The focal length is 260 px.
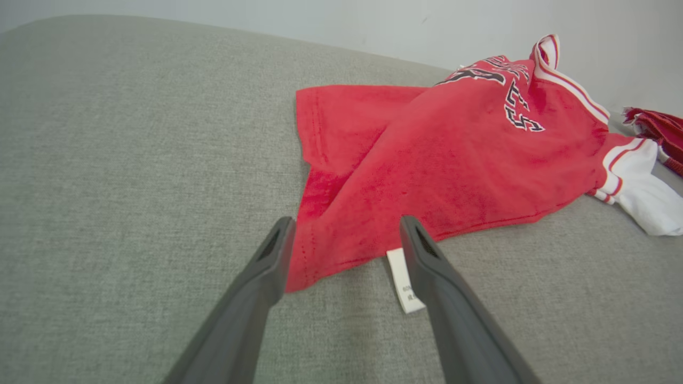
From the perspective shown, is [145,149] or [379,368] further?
[145,149]

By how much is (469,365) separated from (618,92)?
1.154m

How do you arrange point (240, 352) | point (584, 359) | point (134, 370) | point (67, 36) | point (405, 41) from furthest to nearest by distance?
point (405, 41) → point (67, 36) → point (584, 359) → point (134, 370) → point (240, 352)

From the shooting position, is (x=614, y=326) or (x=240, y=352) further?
(x=614, y=326)

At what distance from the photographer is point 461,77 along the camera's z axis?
0.704 ft

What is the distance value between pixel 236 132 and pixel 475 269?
17.0 cm

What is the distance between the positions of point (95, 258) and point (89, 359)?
4.1cm

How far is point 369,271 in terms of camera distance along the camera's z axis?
13.2 centimetres

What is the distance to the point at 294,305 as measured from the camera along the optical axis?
0.117m

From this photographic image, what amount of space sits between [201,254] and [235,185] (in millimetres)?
42

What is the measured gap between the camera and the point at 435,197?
161mm

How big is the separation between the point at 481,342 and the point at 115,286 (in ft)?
0.450

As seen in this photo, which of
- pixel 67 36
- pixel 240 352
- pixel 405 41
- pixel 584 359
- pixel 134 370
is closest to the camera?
pixel 240 352

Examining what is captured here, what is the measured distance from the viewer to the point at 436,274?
0.243 feet

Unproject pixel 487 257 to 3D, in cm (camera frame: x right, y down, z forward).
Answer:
(8.7, 4.3, 15.2)

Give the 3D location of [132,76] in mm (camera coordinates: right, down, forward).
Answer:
(-164, -88, 205)

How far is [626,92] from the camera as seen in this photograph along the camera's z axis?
77.1 cm

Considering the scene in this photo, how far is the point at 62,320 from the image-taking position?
3.89 inches

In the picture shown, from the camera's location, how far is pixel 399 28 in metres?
0.577

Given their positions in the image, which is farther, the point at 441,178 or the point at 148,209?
the point at 441,178

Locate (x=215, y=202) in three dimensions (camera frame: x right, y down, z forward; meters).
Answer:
(-0.065, 0.009, 0.140)

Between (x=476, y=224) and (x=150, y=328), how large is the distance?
178 mm

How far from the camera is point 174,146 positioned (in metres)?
0.160
